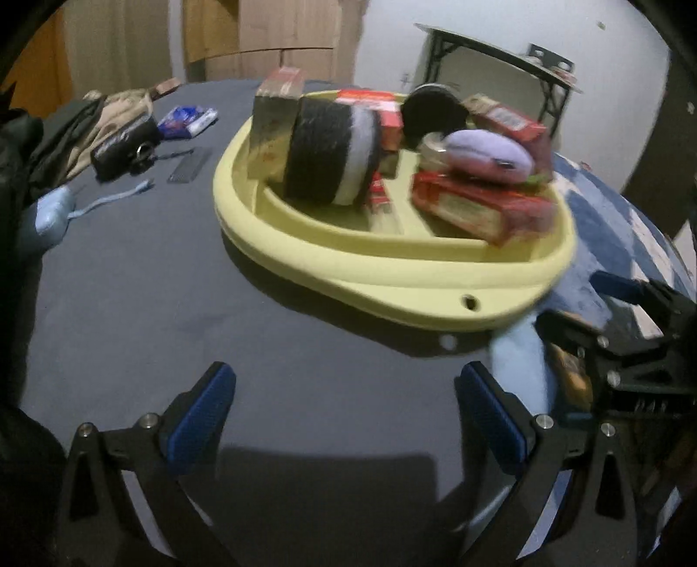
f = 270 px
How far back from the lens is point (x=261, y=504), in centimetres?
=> 7.6 cm
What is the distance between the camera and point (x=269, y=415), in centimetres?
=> 9.7 cm
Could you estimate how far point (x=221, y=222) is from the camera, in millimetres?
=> 122 mm
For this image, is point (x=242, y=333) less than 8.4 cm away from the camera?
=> no
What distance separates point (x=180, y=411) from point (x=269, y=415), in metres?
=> 0.039 m
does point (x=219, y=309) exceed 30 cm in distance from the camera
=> no
